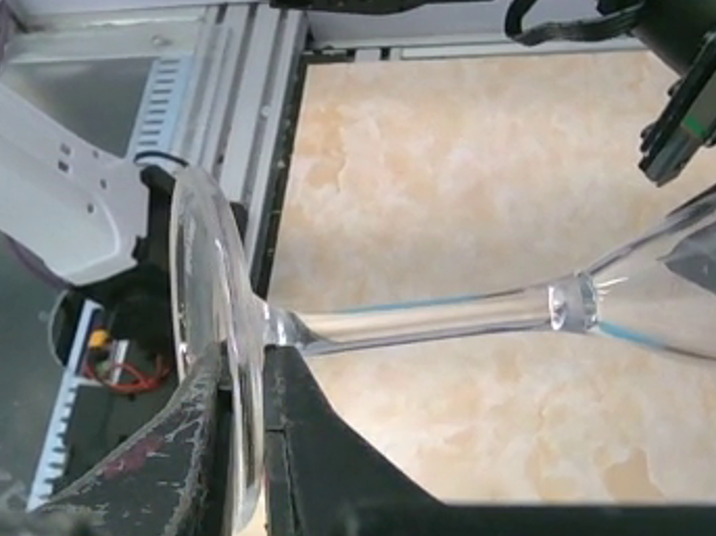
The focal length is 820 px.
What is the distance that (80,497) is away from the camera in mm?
79

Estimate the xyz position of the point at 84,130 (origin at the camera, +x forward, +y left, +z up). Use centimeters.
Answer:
(69.3, 23.9, 12.1)

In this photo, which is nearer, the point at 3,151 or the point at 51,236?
the point at 3,151

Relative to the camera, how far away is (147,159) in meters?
0.662

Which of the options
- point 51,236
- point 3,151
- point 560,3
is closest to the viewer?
point 3,151

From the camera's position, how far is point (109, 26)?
74.2 centimetres

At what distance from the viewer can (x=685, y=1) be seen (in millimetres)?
241

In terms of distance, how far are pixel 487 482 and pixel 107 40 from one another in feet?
1.683

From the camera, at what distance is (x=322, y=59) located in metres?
0.694

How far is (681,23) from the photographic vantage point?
0.245 meters

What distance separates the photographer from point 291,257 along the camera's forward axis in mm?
603

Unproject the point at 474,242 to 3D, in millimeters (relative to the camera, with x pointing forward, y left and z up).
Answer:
(583, -80, 18)

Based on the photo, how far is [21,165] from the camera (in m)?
0.377

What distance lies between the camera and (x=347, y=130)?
2.117ft

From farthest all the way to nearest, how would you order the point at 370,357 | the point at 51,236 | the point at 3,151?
the point at 370,357 > the point at 51,236 > the point at 3,151

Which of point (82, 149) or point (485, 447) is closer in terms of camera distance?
point (82, 149)

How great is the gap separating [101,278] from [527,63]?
37.6 centimetres

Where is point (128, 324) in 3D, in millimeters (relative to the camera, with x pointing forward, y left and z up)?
(488, 140, -34)

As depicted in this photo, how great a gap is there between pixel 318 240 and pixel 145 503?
0.529 meters

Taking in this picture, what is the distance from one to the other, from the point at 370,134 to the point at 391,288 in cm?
13.5

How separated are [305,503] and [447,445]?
1.498ft

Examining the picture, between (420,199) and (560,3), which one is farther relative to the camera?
(560,3)

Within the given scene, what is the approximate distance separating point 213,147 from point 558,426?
340 mm
